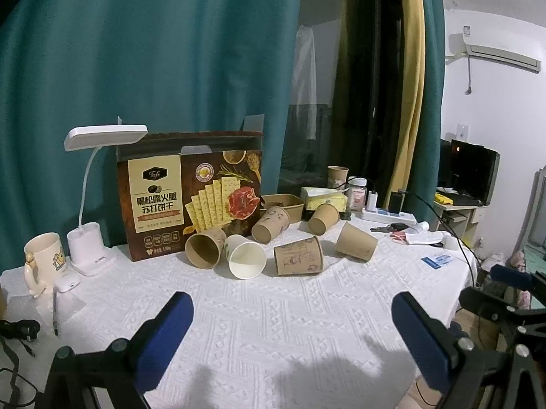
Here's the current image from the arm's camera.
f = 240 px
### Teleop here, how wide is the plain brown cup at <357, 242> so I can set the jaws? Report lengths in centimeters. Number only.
8.5

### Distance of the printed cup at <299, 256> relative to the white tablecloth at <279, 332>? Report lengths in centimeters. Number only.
15.1

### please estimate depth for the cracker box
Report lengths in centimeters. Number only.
46.2

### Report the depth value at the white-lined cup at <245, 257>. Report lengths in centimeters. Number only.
42.6

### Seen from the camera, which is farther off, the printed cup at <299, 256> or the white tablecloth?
printed cup

